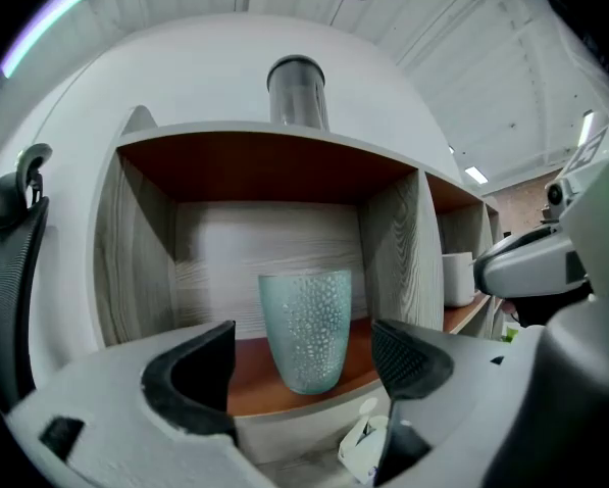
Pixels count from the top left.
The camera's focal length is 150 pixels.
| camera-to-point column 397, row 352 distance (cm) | 6.4 |
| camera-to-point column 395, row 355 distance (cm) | 6.6 |
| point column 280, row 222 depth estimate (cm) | 22.9 |
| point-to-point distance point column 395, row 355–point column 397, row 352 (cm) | 0.3 |
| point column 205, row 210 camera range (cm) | 19.9 |
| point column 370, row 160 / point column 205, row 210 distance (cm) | 22.1 |
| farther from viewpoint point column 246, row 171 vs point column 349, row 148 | point column 246, row 171 |
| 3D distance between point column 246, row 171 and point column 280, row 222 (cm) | 9.7 |
